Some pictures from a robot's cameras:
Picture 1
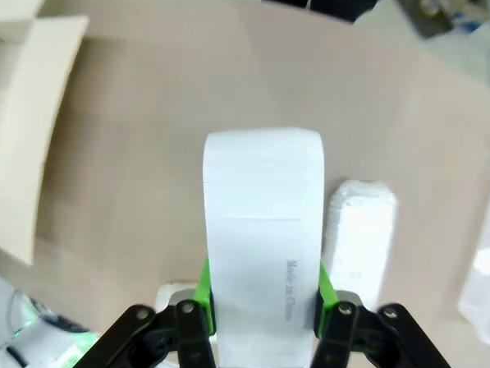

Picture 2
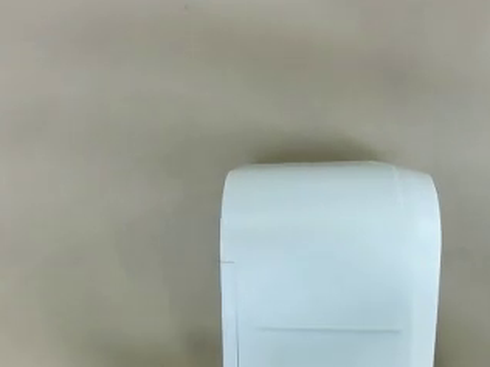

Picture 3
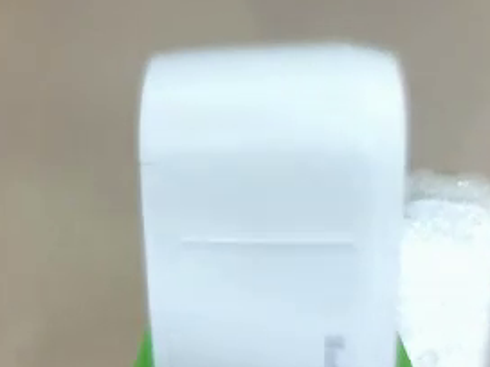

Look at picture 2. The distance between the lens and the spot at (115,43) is 193 millimetres.
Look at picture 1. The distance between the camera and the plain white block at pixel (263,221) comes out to 106 millimetres.
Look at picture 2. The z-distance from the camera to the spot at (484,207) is 174 millimetres.
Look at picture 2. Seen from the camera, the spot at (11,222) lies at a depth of 205 millimetres.
